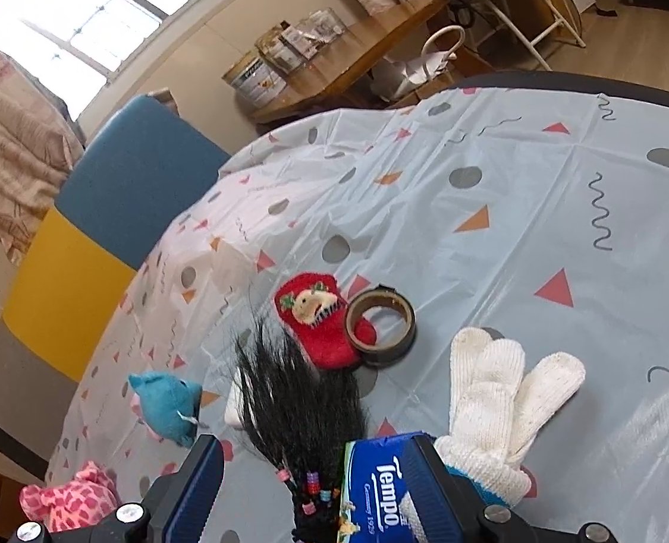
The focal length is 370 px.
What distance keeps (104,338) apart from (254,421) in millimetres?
689

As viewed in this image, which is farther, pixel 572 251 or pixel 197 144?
pixel 197 144

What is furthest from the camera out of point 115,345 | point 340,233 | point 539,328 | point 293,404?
point 115,345

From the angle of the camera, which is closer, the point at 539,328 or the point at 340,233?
the point at 539,328

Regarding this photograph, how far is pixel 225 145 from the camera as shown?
1.143m

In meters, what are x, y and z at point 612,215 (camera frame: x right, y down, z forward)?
(0.185, -0.048, 0.192)

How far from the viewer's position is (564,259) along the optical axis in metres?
0.203

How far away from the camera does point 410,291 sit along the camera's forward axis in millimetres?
272

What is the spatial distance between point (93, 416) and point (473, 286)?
0.709 metres

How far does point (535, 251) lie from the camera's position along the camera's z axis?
0.221m

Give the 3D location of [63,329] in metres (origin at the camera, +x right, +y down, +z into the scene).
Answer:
(-0.727, 0.120, 0.778)

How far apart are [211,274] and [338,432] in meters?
0.322

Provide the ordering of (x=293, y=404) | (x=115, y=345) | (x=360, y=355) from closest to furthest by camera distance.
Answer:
(x=293, y=404) < (x=360, y=355) < (x=115, y=345)

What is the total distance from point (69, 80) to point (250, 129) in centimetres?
69.8

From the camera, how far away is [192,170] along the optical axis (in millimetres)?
841

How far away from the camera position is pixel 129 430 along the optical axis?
18.09 inches

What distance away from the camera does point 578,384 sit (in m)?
0.144

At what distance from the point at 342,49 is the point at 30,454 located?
164.4 cm

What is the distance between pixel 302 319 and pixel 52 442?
110.9 centimetres

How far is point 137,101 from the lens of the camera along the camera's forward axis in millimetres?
789

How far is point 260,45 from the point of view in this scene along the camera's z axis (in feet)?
3.457

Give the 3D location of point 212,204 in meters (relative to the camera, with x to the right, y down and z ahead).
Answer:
(-0.204, -0.121, 0.593)

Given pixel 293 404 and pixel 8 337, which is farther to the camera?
pixel 8 337
